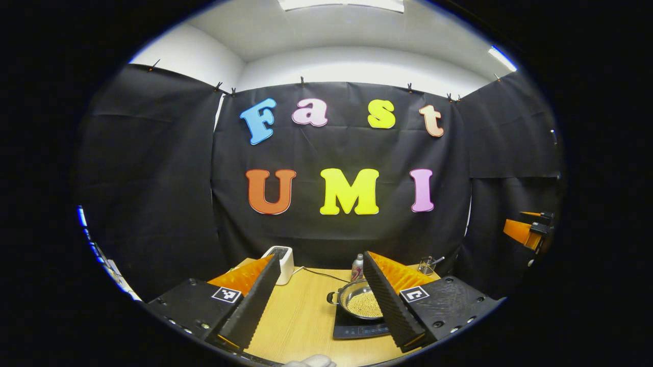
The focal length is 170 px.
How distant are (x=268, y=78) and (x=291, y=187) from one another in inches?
41.32

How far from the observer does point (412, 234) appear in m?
0.851

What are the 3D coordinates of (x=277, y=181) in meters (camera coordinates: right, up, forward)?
(-0.269, 0.029, 0.885)

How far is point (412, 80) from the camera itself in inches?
35.48

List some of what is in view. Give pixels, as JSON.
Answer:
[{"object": "light wood-grain desk", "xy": [306, 316]}, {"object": "white ceiling", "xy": [346, 28]}]

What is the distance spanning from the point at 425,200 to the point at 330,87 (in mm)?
1007

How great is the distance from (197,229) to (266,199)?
49.9cm

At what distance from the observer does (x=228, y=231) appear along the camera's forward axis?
35.00 inches

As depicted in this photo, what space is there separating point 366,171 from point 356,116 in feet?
1.252

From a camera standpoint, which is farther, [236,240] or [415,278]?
[236,240]

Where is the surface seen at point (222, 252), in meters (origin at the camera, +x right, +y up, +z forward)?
(-0.708, -0.516, 0.880)

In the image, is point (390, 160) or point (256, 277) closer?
point (256, 277)

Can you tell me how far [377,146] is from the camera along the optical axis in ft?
2.884

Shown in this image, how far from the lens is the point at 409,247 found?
0.851m

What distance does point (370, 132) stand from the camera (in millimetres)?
878

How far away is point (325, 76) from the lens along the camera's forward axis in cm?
96.3

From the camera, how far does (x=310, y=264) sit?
860 millimetres
